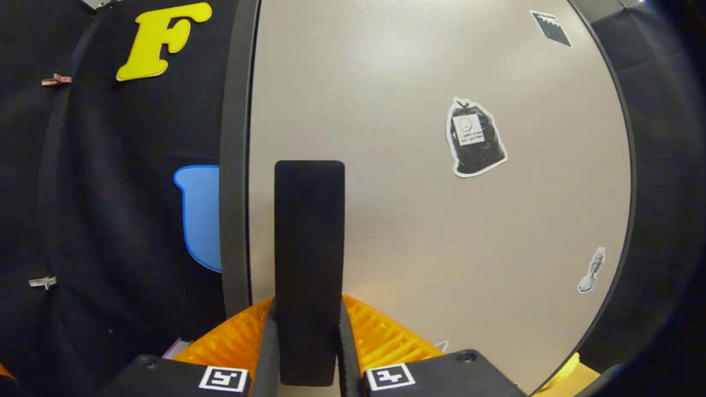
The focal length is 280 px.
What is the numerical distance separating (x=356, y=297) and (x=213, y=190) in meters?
0.516

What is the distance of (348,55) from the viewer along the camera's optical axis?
0.140 metres

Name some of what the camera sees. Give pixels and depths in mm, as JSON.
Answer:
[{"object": "cabinet door", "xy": [420, 141], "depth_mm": 147}]

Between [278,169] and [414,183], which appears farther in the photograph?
[414,183]

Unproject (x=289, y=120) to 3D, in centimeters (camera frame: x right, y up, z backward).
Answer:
(-3.4, 4.7, -13.8)

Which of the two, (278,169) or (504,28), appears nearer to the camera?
(278,169)

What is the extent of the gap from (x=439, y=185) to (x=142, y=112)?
0.745 m

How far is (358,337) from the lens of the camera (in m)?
0.096

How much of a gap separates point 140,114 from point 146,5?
507 millimetres

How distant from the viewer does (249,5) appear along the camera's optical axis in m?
0.131

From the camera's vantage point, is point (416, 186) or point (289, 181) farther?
point (416, 186)

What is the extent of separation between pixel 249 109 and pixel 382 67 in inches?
3.26

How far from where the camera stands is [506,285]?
16.2cm

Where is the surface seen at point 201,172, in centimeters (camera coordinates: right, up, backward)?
(-34.2, 6.3, -54.8)

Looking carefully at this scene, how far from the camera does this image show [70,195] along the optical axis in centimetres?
45.9

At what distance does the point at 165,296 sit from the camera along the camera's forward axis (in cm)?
55.3

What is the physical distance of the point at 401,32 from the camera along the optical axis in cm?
14.4

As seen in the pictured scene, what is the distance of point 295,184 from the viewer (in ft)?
0.323
